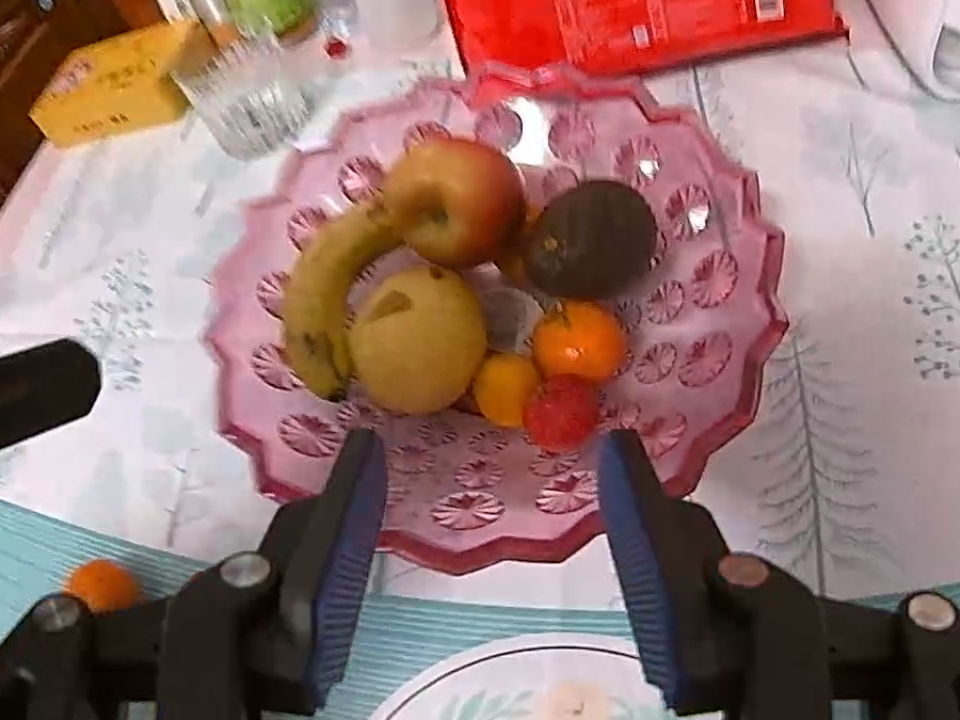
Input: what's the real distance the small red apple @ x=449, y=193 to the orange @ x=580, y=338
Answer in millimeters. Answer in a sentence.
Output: The distance separating the small red apple @ x=449, y=193 and the orange @ x=580, y=338 is roughly 89 millimeters.
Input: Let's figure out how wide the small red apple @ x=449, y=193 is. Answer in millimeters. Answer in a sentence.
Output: For the small red apple @ x=449, y=193, the width is 65 millimeters.
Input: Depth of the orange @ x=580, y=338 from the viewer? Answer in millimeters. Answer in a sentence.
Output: The range from the camera to the orange @ x=580, y=338 is 297 millimeters.
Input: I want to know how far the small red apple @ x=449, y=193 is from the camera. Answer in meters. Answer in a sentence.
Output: The estimated depth of the small red apple @ x=449, y=193 from the camera is 0.293 meters.
